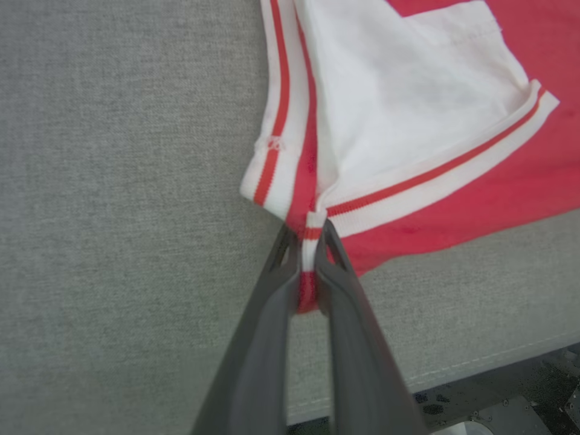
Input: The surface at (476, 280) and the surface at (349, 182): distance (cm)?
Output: 8.7
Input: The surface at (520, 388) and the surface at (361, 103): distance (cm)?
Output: 50.2
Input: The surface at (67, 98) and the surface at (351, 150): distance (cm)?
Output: 12.0
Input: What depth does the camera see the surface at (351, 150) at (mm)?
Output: 120
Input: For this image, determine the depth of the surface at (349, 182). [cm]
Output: 12.4
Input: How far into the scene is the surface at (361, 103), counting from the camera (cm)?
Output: 12.4
